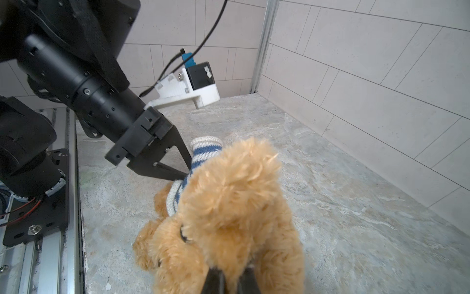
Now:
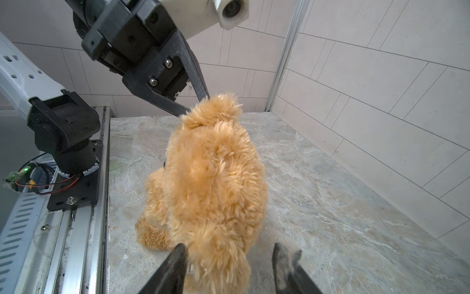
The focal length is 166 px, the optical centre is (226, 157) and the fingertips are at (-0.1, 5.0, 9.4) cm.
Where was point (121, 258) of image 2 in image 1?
[103, 289]
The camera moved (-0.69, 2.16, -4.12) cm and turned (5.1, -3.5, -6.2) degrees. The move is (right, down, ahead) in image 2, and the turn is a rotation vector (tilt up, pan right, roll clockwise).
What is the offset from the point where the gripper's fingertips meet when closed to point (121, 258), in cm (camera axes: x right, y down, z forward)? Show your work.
In image 1: (103, 289)
Lens distortion: small
With the camera's turn undone = (103, 289) rotated by (-5.1, 3.5, 6.2) degrees = (95, 293)
Parallax in y = 293 - 258 = 35 px
Pixels from centre = 293 - 157 = 136 px
Depth = (focal length * move down - pixels from centre * move ahead) / parallax = (166 * 2.16 - 136 * (-4.12)) / 35 = (358.56 - (-560.32)) / 35 = 918.88 / 35 = 26.3 cm
Right of the camera ≈ -16.7 cm
Down from the camera ≈ 14.9 cm
From the fingertips = (right, down, depth) - fingertips = (-16.7, 14.9, 26.3) - (-0.1, 5.0, 9.4) = (-16.6, 9.9, 16.9) cm
Would the fingertips close on that exact spot? no
